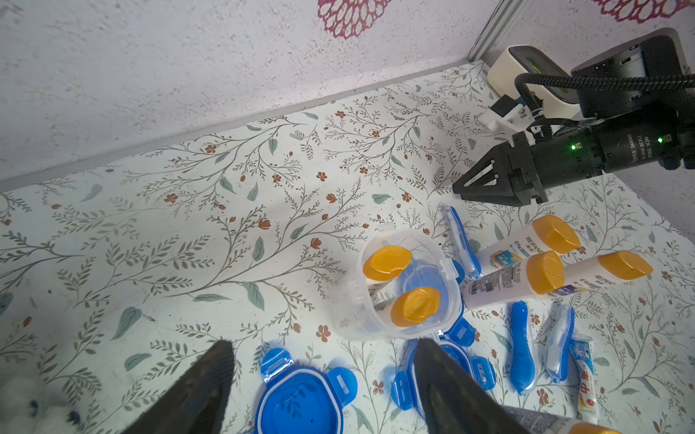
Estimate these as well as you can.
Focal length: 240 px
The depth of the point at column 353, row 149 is 42 cm.
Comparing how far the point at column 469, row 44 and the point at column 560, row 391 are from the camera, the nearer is the point at column 560, row 391.
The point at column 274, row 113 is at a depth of 43 cm.
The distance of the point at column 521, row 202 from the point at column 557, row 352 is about 18 cm.
